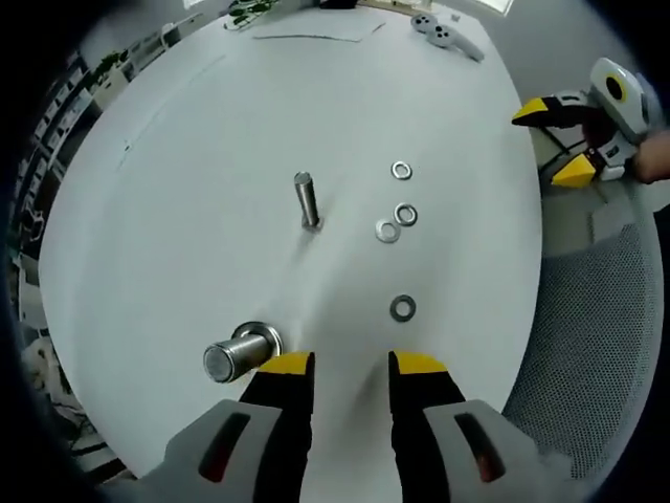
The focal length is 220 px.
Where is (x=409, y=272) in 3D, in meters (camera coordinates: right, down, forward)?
(0.047, 0.013, 0.160)

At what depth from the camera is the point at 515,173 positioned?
19.2 cm

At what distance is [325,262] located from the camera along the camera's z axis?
16.0 cm

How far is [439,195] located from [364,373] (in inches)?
6.18

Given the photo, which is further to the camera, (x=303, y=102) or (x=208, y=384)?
(x=303, y=102)

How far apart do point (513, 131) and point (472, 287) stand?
25.5 centimetres

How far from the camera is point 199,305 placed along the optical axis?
14.7cm

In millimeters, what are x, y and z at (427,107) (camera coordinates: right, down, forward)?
(97, -176, 209)

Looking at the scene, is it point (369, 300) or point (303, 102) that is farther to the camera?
point (303, 102)

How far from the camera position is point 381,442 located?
12.7cm

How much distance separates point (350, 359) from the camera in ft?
0.472

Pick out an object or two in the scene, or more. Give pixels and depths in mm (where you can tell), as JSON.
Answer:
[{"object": "white table", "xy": [209, 157], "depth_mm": 181}, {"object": "slim threaded stud", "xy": [306, 202], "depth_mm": 125}, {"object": "mesh office chair", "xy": [597, 315]}]

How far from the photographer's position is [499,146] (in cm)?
20.2

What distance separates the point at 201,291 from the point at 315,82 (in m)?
0.267

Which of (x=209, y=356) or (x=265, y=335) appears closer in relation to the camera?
(x=209, y=356)

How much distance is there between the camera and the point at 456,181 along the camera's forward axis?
183 mm

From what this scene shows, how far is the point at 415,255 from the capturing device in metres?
0.164

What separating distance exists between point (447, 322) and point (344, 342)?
0.079 meters
